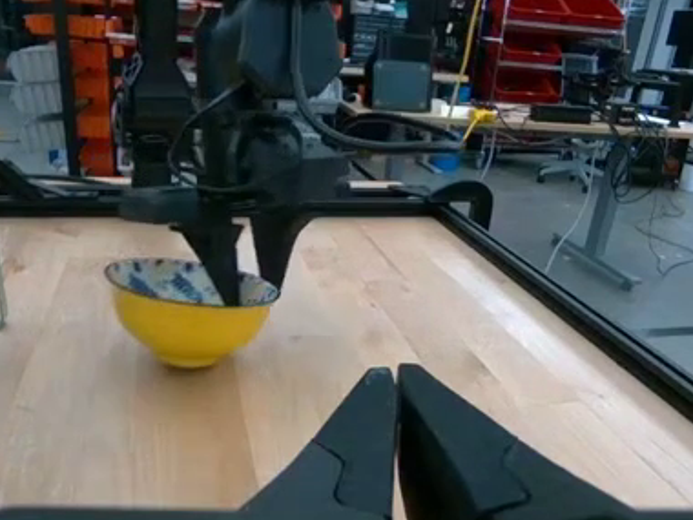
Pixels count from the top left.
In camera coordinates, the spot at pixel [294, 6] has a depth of 0.34 m.
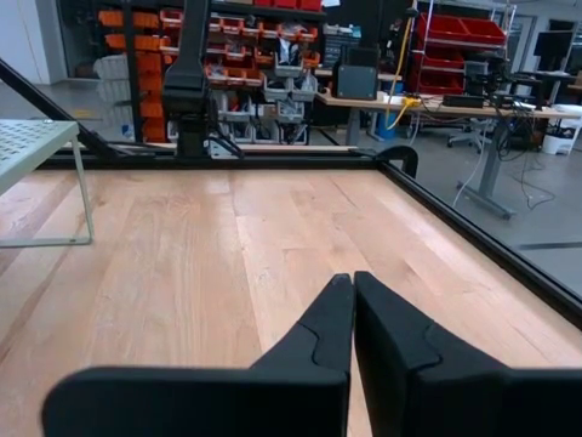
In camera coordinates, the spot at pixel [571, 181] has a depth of 3.75 m.
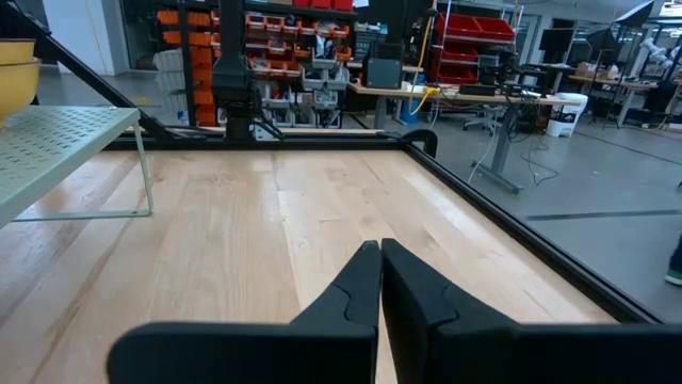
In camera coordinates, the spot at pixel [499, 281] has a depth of 0.38 m.
